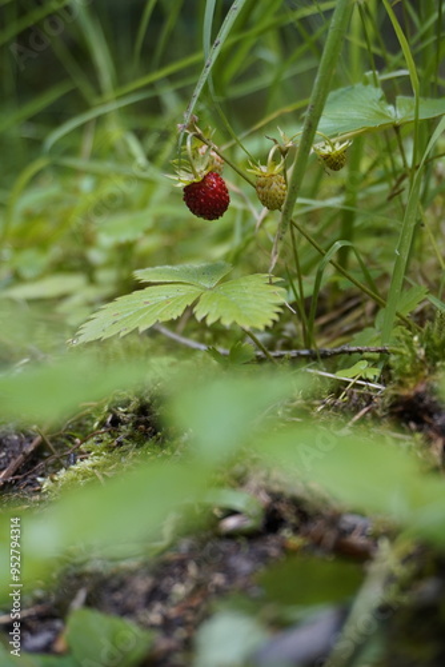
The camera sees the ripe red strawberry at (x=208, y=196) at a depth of 257 mm.
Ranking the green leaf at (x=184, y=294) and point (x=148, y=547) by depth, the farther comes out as the green leaf at (x=184, y=294).
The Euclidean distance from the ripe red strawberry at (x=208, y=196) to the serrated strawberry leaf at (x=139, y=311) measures 33 mm.
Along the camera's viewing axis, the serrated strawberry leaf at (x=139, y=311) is 257 mm out.
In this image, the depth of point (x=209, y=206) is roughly 258 mm.
